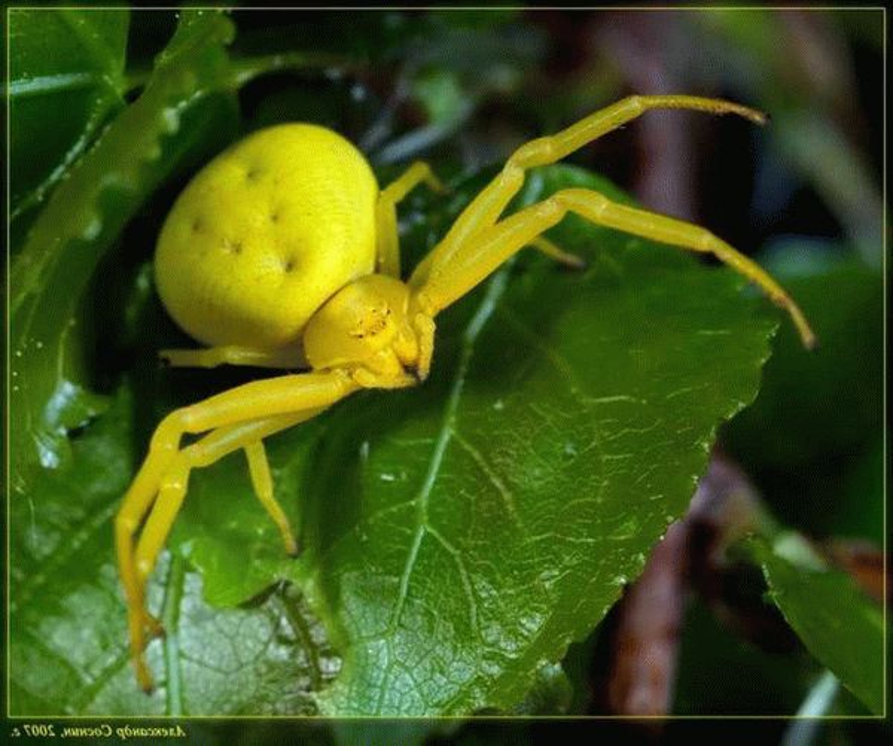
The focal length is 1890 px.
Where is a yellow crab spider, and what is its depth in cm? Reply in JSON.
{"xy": [341, 298], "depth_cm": 5.0}
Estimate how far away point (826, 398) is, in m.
0.062
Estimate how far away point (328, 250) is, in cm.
5.0
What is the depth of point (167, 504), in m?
0.048
